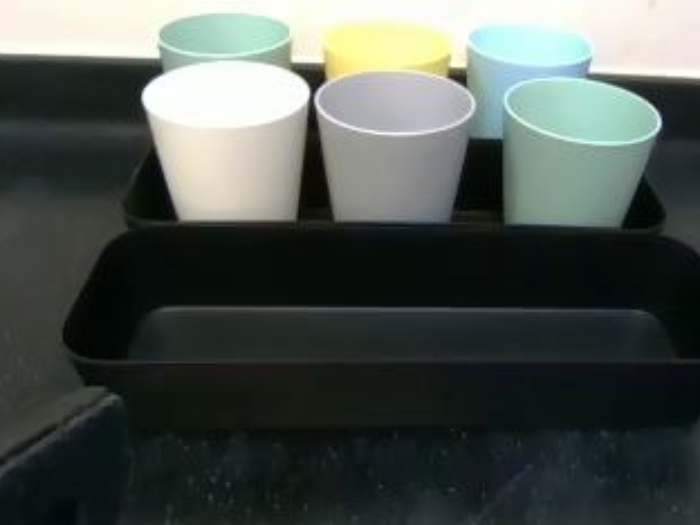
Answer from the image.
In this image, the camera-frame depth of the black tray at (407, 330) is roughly 35.0 cm.
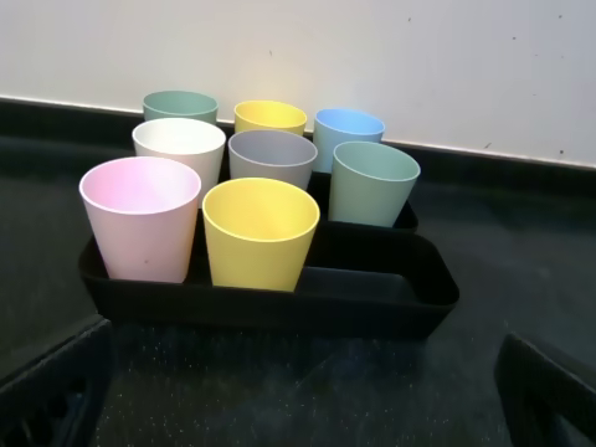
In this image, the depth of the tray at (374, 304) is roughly 27.9 cm.
